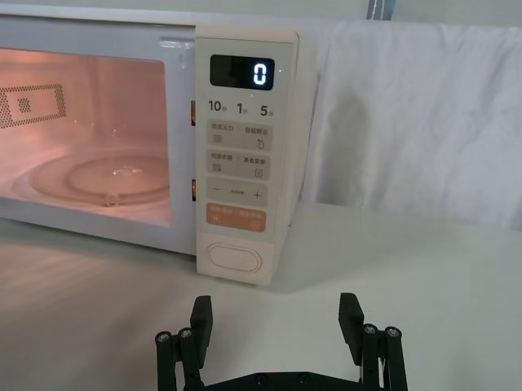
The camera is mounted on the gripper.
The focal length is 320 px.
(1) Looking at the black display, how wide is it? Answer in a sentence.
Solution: The span of the black display from edge to edge is 24 millimeters.
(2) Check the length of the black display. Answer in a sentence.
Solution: Lengthwise, the black display comes in at around 51 millimeters.
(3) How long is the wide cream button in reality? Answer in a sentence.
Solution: End to end, the wide cream button spans about 58 millimeters.
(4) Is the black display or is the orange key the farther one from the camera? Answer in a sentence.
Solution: Of the black display and the orange key, the more distant from the viewpoint is the orange key.
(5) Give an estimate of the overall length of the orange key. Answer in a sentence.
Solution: Based on the photo, the length of the orange key is estimated at 58 millimeters.
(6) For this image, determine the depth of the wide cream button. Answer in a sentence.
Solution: Measured from the camera, the wide cream button is 326 millimeters away.
